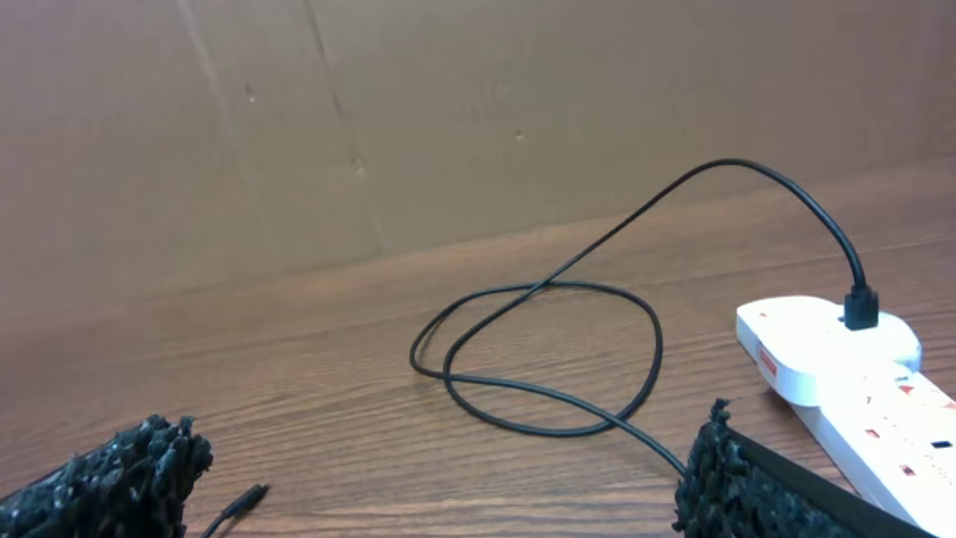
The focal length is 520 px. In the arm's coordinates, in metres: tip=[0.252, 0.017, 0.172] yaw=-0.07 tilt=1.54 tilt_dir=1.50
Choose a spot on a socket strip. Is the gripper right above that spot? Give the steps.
Socket strip: at (845, 370)
Where the gripper would land: below the image
Gap right in the image ~ 0.180 m
Gap up in the image ~ 0.140 m
Image right, in the arm's axes = (cos(yaw), sin(yaw)) = (cos(-0.07), sin(-0.07)) = (0.998, -0.070)
Image up, in the arm's axes = (-sin(yaw), cos(yaw)) = (0.070, 0.998)
Move = gap right * image right + gap up * image up = 0.180 * (0.998, -0.070) + 0.140 * (0.070, 0.998) = (0.189, 0.127) m
Goal = tip + move = (0.252, 0.017) + (0.189, 0.127) = (0.441, 0.144) m
Length of the move = sqrt(0.189**2 + 0.127**2) = 0.228 m
Lined up (within 0.02 m)? 0.228 >= 0.02, so no
